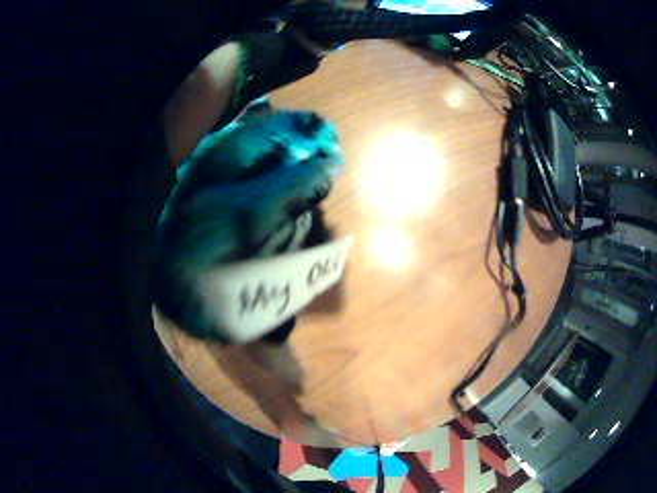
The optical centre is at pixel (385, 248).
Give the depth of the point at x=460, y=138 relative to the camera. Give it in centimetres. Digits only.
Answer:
9.1
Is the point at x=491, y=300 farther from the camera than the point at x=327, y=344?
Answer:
yes
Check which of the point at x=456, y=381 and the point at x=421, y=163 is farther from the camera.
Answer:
point at x=456, y=381
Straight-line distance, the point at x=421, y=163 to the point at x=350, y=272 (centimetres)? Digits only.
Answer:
7.6
